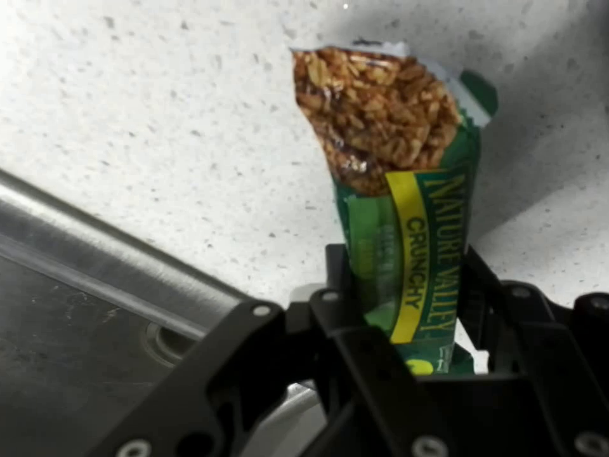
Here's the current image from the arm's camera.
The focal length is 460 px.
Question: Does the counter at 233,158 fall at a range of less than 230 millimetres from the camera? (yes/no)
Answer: Yes

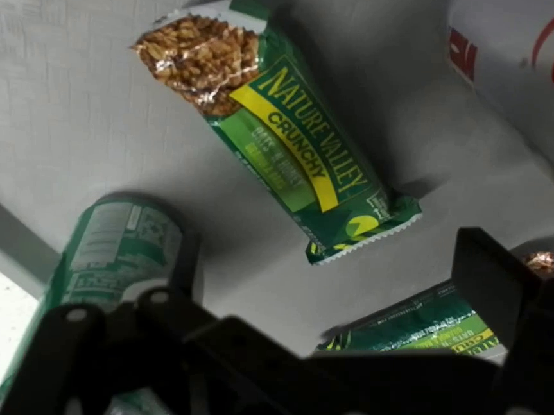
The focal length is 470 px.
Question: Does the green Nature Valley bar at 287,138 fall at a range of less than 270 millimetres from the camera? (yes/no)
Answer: Yes

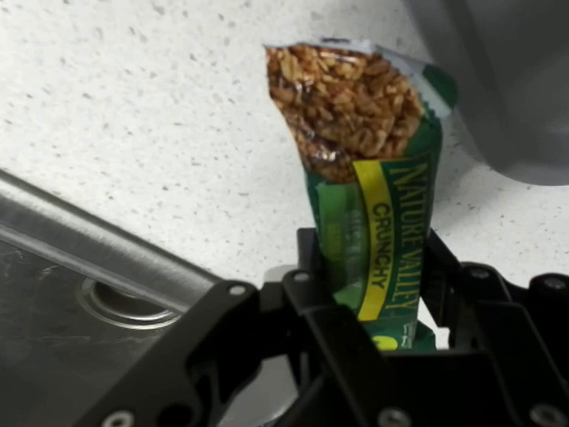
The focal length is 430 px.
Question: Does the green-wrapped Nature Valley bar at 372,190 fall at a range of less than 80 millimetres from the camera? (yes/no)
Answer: No

